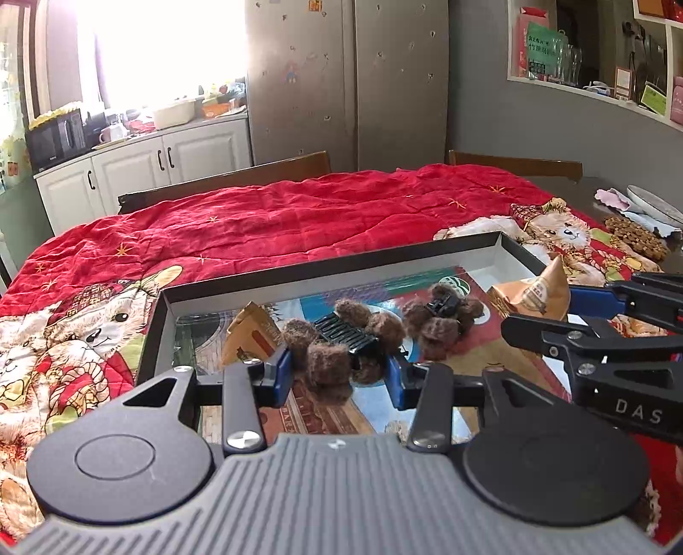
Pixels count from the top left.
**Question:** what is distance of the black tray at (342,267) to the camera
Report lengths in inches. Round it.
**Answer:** It's about 10 in away.

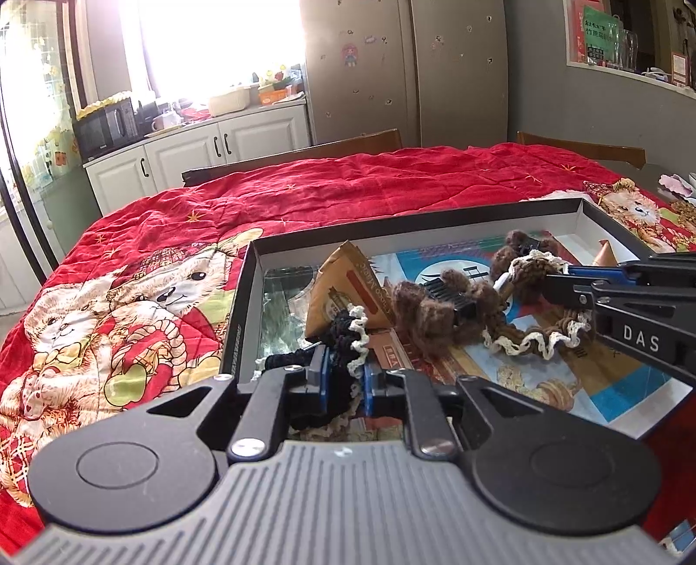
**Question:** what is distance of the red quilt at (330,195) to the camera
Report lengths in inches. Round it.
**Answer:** It's about 15 in away.

